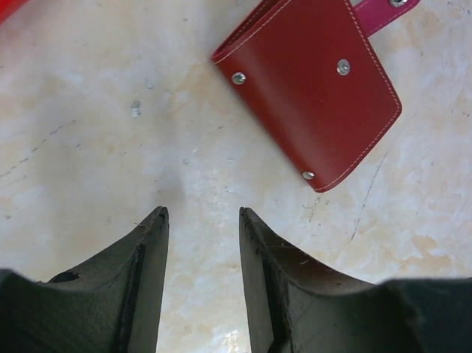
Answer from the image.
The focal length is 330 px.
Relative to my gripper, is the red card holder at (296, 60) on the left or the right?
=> right
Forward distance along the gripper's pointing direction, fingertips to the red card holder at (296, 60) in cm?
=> 7.8
